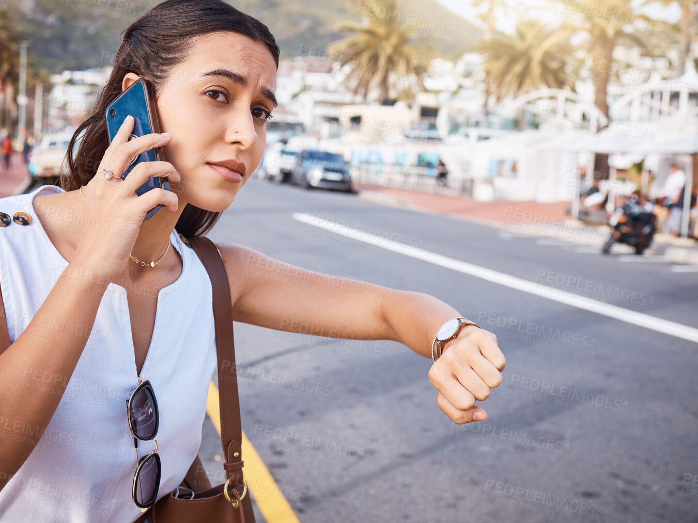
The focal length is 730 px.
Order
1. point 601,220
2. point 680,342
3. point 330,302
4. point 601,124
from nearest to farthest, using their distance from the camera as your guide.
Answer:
point 330,302, point 680,342, point 601,220, point 601,124

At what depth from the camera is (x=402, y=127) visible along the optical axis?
200ft

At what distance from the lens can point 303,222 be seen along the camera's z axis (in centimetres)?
1771

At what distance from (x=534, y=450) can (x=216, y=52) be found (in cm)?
385

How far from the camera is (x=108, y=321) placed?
1493 millimetres

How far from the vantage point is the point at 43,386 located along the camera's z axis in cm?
119

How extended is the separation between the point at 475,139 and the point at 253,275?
60.7 m

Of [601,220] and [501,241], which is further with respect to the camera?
[601,220]

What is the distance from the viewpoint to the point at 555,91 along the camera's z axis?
2855cm

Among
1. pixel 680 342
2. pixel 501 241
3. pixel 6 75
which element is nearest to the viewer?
pixel 680 342

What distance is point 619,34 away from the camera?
1017 inches

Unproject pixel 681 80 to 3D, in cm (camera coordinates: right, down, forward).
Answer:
(1150, -626, 2571)

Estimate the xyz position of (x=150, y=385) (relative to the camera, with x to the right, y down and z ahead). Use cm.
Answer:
(-42, 26, 151)

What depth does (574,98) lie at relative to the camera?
29.4 meters

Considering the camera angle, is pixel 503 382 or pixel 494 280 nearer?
pixel 503 382

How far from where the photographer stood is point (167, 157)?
1475mm

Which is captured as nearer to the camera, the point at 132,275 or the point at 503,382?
the point at 132,275

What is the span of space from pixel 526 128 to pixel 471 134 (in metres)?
11.1

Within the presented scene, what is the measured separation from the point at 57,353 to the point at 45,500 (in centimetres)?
46

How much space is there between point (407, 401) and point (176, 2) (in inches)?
169

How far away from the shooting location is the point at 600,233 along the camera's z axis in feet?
63.5

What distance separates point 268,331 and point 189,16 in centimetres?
609

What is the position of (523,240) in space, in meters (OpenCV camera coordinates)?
(4.09, -0.50, 17.29)
